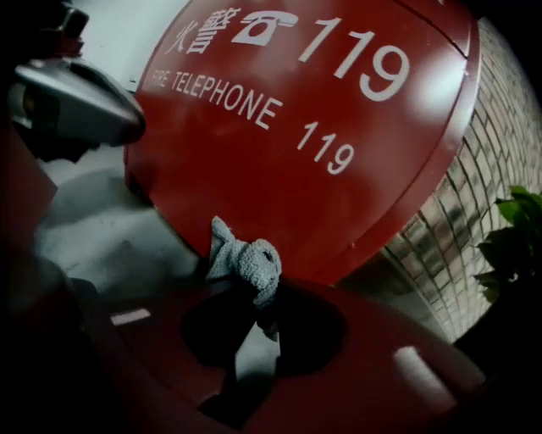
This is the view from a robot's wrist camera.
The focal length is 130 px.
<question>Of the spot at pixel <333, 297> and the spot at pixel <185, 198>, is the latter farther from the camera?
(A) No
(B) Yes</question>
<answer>B</answer>
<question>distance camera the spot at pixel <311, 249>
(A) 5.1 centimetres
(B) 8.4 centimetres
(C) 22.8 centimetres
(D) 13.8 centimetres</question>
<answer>B</answer>
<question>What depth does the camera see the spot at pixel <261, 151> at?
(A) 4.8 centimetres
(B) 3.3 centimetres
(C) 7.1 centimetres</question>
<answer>C</answer>
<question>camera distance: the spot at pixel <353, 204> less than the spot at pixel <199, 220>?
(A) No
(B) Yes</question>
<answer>B</answer>
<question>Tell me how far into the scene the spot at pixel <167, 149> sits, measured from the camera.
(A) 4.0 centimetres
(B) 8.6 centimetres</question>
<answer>B</answer>
